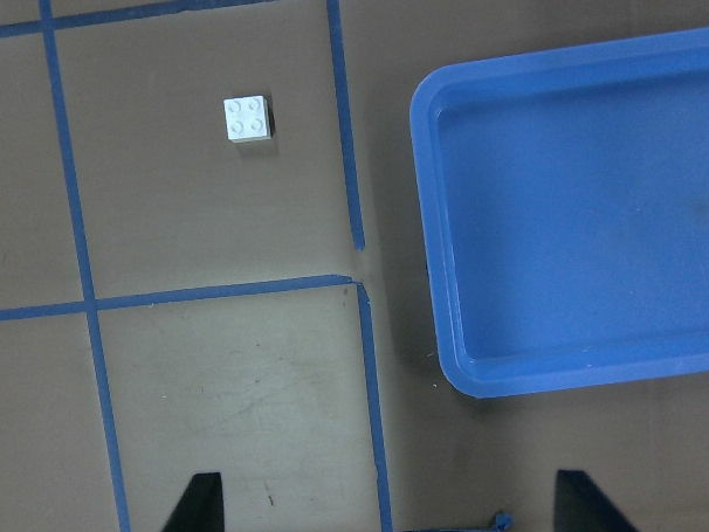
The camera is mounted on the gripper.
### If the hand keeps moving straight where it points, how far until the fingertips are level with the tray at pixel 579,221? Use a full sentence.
Looking down the gripper's axis, the fingertips are behind the tray at pixel 579,221 by 307 millimeters.

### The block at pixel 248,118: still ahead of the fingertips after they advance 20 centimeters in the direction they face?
yes

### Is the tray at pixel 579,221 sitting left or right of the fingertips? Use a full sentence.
To center on the tray at pixel 579,221, the arm must translate right.

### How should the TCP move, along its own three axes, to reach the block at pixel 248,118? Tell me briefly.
Go 97 millimeters left, 159 millimeters up and 303 millimeters forward.

